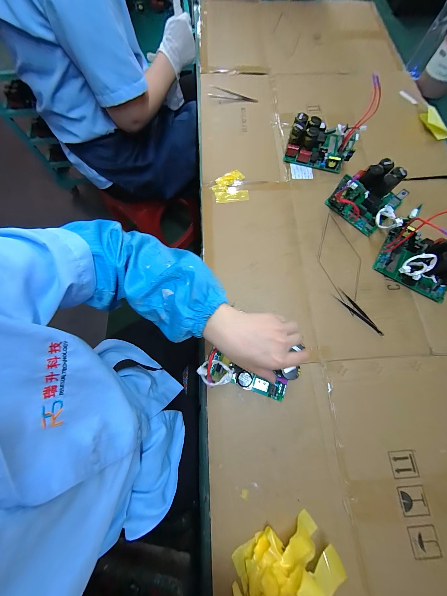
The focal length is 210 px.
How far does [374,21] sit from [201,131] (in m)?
0.789

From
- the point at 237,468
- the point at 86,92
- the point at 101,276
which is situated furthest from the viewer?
the point at 86,92

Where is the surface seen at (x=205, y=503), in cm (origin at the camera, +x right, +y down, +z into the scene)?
(-2.7, 30.5, 30.9)

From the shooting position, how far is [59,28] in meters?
0.379

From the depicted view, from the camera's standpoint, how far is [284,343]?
26.1 centimetres

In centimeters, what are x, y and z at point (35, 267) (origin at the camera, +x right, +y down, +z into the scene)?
(-19.8, -3.2, 21.9)

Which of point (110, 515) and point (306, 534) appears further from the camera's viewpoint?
point (306, 534)

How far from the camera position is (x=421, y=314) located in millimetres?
404

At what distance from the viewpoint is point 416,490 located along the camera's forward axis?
313 millimetres

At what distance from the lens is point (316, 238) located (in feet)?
1.450

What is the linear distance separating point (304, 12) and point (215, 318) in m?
1.143

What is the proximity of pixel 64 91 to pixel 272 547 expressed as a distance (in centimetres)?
91.6

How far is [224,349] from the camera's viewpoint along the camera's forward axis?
255 millimetres

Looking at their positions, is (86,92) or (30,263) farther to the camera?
(86,92)

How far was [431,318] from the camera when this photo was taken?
1.311 ft

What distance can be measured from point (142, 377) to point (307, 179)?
0.578 meters

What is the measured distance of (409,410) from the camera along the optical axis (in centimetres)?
34.0

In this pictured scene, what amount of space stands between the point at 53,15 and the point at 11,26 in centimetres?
8.6

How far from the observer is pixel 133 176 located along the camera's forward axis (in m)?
0.650

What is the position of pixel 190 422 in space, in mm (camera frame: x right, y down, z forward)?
(-82, 314, 527)

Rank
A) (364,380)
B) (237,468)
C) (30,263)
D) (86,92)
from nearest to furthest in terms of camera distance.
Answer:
(30,263)
(237,468)
(364,380)
(86,92)

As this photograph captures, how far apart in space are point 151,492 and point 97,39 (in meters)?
0.820

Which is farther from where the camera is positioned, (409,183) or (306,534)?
(409,183)
